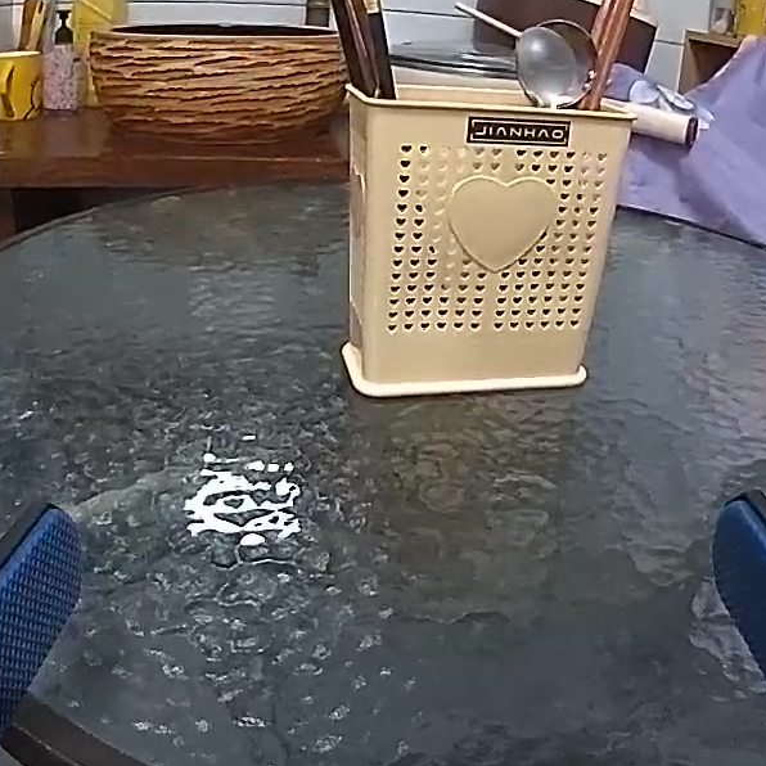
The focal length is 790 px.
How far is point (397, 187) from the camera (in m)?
0.38
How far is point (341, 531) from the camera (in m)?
0.31
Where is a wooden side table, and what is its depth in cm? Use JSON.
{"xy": [94, 154], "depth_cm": 92.7}
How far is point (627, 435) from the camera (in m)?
0.40
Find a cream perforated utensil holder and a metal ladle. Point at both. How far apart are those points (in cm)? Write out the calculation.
Cream perforated utensil holder: at (483, 243), depth ~ 40.0 cm
Metal ladle: at (552, 62), depth ~ 41.7 cm
Difference in the image plane ~ 10.9 cm
Depth difference = 41.7 - 40.0 = 1.7 cm
Straight-line distance = sqrt(difference in the image plane**2 + depth difference**2) = sqrt(10.9**2 + 1.7**2) = 11.0 cm
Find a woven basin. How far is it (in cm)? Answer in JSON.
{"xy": [216, 72], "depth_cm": 93.5}
